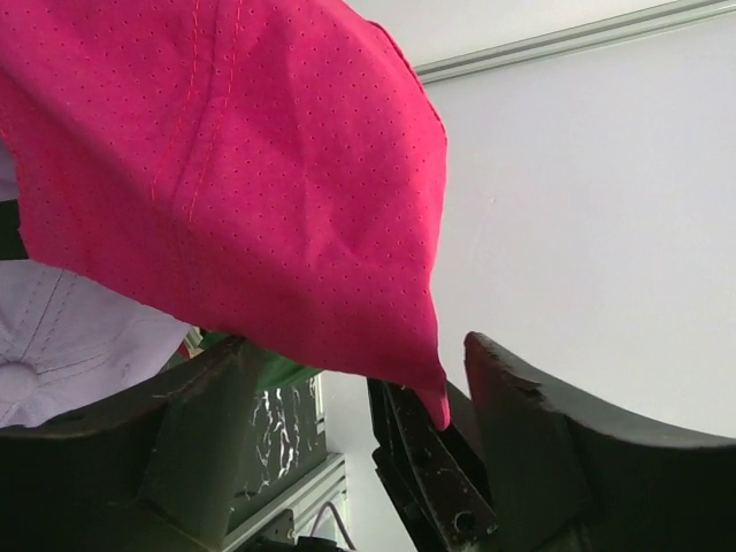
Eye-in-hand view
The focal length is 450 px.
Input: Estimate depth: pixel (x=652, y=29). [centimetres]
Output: 70.6
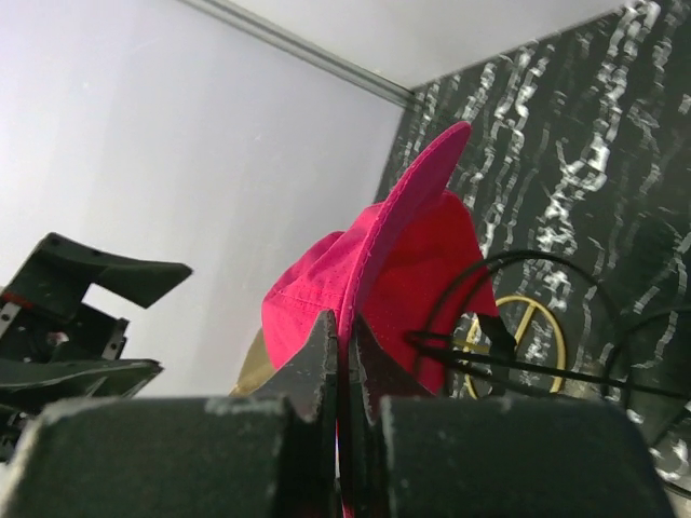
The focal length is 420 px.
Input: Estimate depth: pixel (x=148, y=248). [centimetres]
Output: 81.0
